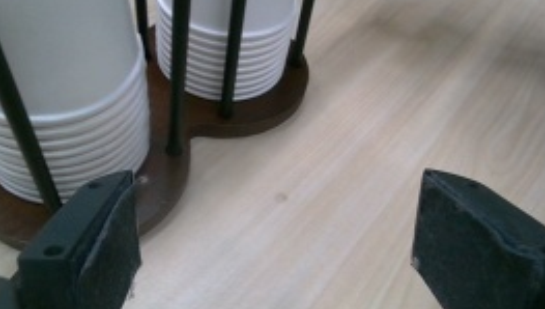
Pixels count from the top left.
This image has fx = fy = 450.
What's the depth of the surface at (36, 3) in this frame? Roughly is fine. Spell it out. five inches
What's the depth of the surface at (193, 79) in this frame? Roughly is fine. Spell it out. nine inches
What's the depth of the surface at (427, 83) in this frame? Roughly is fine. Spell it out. twelve inches
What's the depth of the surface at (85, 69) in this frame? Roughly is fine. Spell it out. six inches
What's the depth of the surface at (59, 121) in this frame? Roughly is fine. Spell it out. six inches
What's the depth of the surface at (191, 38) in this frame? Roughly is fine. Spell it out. nine inches
